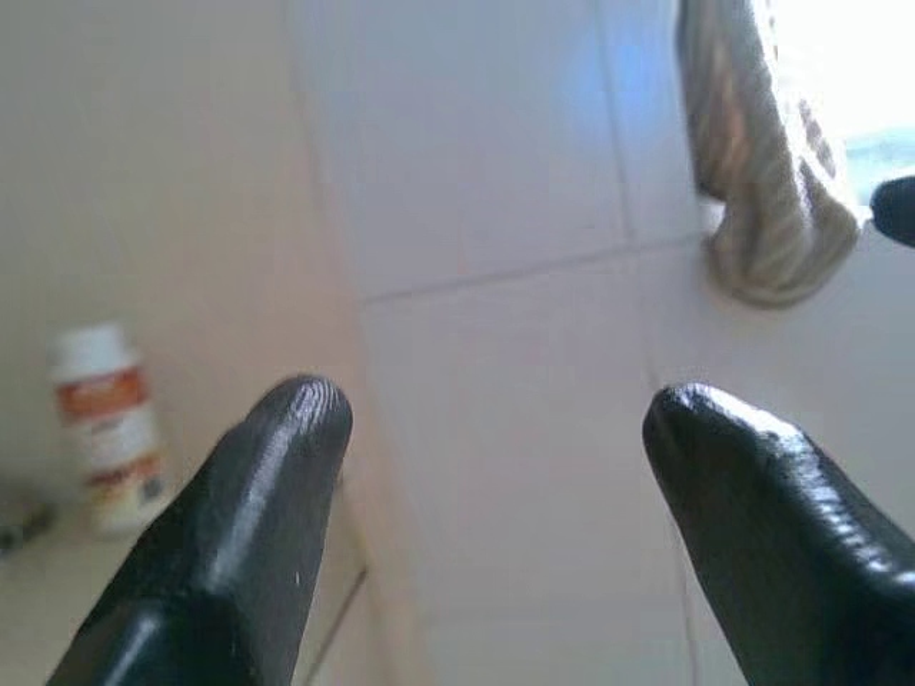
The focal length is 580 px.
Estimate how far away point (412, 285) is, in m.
0.44
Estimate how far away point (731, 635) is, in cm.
7.6
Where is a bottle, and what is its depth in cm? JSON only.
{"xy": [103, 428], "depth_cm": 40.3}
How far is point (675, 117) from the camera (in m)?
0.40
